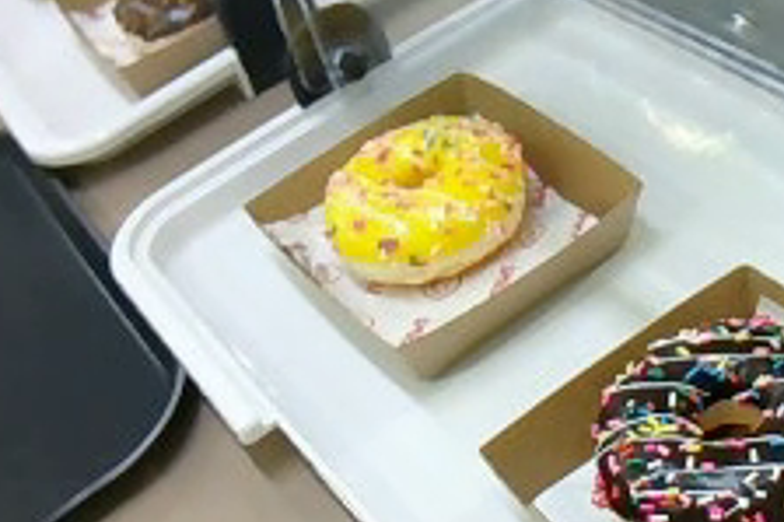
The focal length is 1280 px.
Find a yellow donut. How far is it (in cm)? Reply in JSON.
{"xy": [432, 194], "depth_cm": 51.8}
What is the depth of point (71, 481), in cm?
50.6
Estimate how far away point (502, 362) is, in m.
0.506
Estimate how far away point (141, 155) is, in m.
0.674
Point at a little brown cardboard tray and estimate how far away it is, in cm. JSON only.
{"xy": [470, 306], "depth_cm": 51.3}
